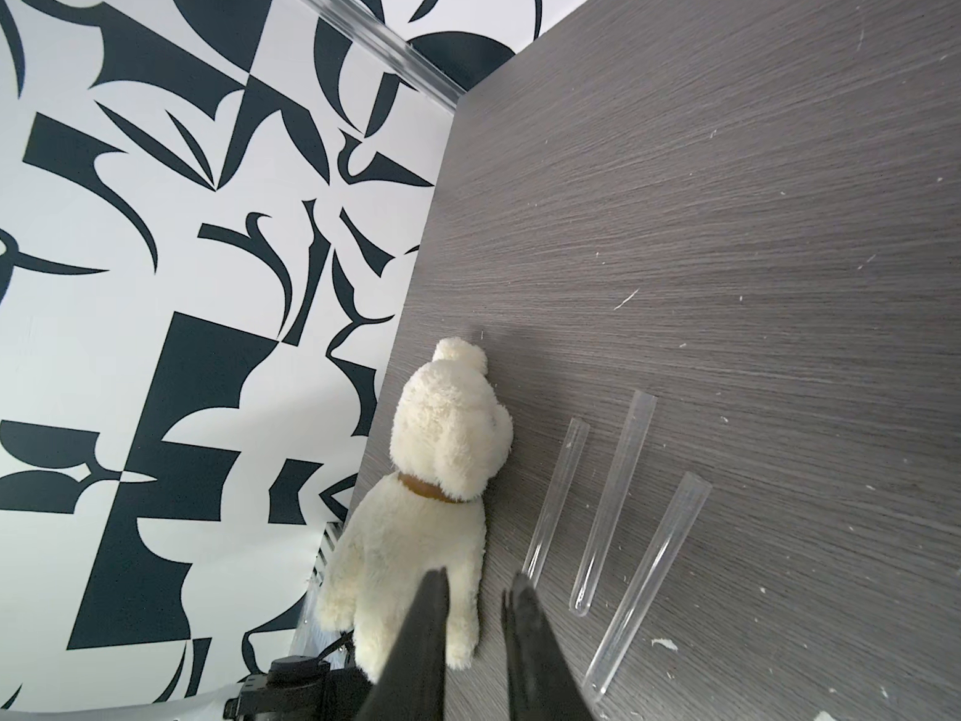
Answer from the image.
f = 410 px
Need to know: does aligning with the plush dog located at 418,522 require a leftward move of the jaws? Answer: yes
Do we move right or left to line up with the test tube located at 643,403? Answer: right
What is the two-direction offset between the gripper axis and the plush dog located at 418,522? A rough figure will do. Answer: left 6cm / down 17cm
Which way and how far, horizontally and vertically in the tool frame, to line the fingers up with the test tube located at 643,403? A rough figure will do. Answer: right 11cm / down 7cm
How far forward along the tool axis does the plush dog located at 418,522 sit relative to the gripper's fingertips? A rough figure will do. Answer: 18cm
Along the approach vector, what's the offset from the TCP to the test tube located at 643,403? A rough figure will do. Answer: 19cm
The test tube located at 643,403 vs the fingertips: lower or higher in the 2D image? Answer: higher
